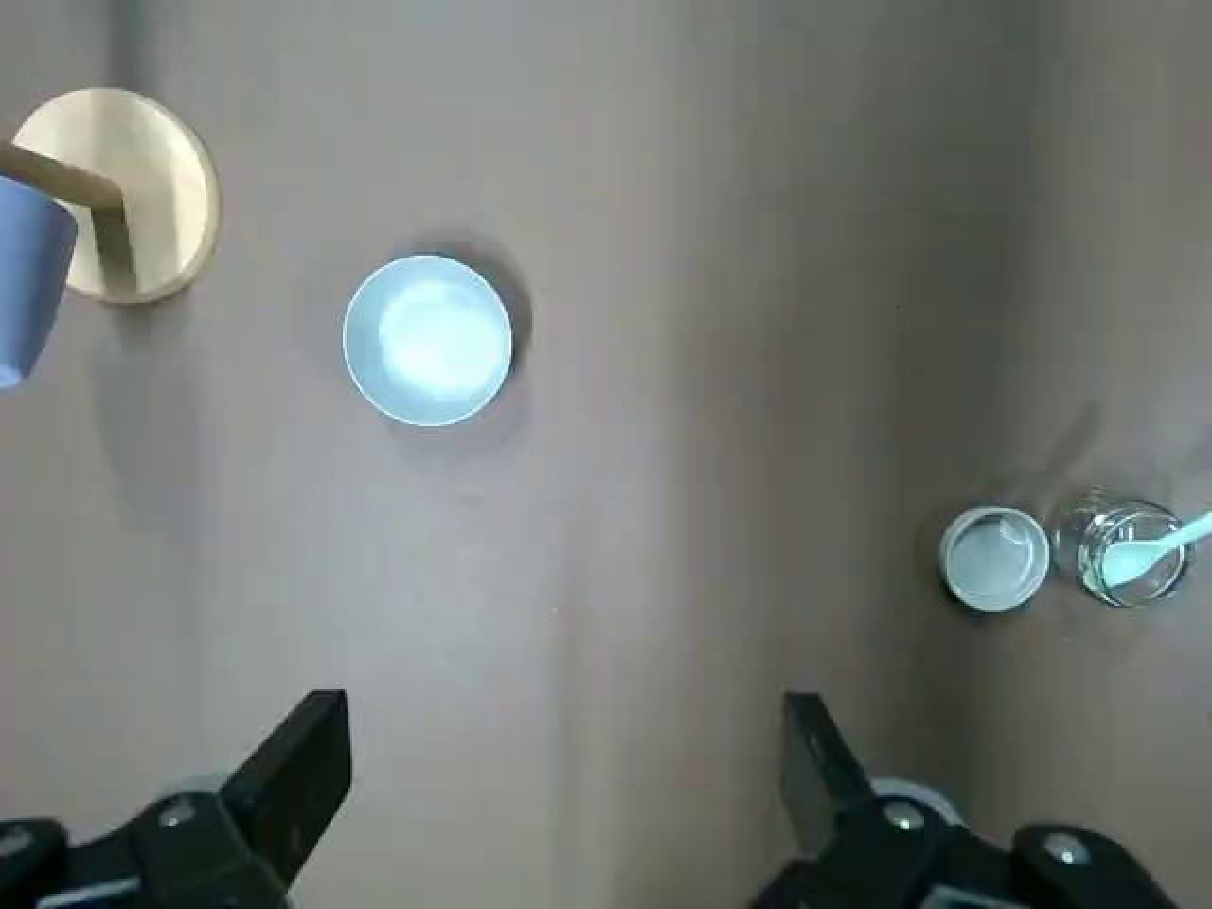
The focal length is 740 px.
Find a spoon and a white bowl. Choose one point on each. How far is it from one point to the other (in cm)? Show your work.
Spoon: at (1129, 559), depth ≈ 53.5 cm
White bowl: at (427, 322), depth ≈ 55.4 cm
Gap across the image ≈ 54.9 cm
Depth gap = 55.4 − 53.5 = 1.9 cm
Straight-line distance = √(gap across the image² + depth gap²) = √(54.9² + 1.9²) = 54.9 cm
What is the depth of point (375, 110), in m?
0.54
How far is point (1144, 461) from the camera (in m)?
0.58
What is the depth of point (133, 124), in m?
0.52
